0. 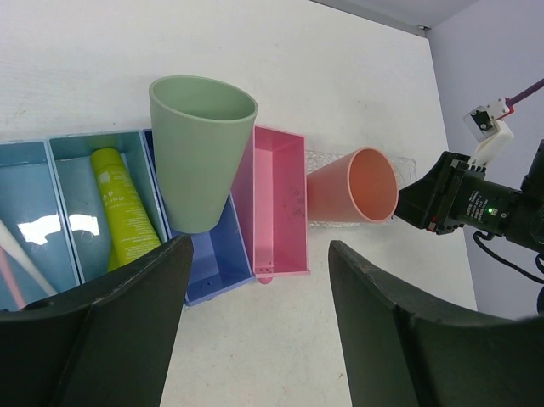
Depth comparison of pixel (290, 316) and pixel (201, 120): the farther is pixel (290, 316).
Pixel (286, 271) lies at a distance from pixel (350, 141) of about 28.8 centimeters.
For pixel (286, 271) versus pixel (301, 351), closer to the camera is pixel (286, 271).
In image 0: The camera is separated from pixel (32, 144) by 25.3 centimeters.
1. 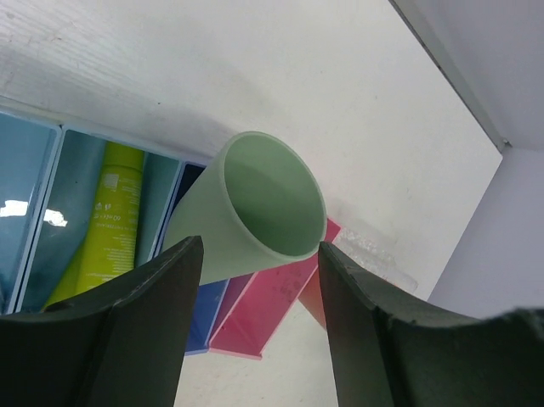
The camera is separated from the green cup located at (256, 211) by 26.6 centimeters.
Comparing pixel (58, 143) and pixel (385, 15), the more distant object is pixel (385, 15).
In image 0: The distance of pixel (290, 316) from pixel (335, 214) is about 15.9 centimeters.
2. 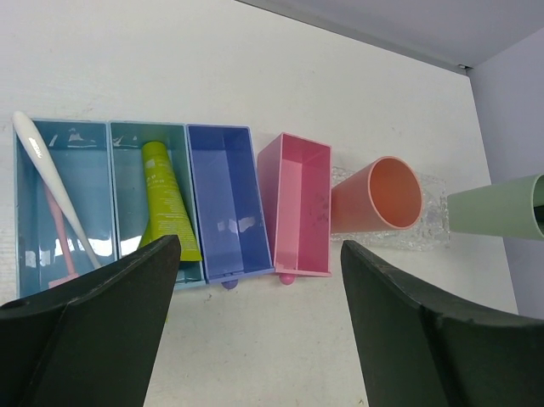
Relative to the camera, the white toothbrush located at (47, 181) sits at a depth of 29.2 centimeters.
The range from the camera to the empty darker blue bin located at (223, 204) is 42.2 centimeters.
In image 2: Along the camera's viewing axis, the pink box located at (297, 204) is 47.0 centimeters out.
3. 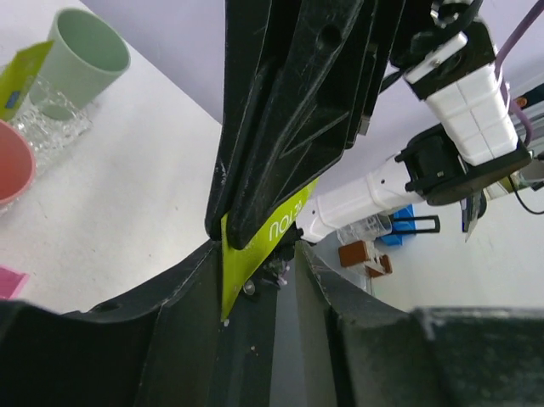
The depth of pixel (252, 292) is 62.1 centimeters.
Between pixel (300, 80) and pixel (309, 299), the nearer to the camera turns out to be pixel (309, 299).
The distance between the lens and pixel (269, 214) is 13.5 centimeters.
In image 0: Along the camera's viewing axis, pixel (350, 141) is 55.5 centimeters out.
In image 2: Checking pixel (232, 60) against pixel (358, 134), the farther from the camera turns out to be pixel (358, 134).
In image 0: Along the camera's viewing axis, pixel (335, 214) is 38.5 centimeters out.
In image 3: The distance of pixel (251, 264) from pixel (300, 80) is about 7.9 centimeters.
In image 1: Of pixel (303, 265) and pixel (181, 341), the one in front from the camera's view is pixel (181, 341).
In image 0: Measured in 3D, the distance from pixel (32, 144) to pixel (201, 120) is 13.7 centimeters.
